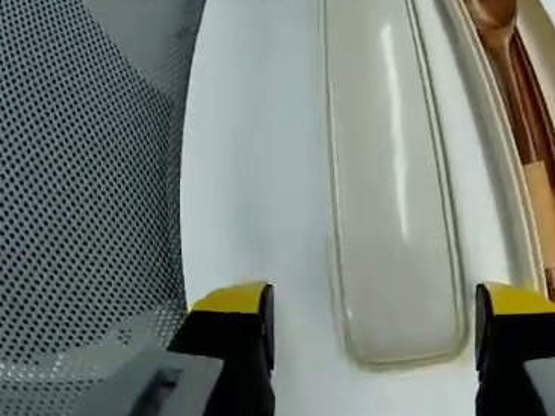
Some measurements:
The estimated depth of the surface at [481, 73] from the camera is 11 cm.
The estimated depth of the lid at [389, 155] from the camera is 13 cm.
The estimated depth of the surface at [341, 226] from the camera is 14 cm.
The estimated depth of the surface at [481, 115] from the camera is 12 cm.
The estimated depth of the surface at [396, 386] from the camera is 12 cm.
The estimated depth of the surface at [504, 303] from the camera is 8 cm.
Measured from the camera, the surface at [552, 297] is 9 cm away.
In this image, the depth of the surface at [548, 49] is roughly 10 cm.
